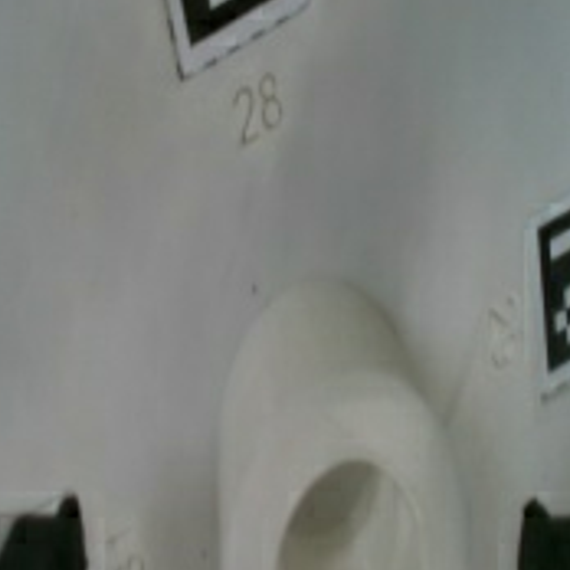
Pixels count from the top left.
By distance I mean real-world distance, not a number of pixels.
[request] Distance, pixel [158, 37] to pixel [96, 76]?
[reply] 12 mm
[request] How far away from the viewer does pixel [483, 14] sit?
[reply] 104 mm
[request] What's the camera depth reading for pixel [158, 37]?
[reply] 95 mm
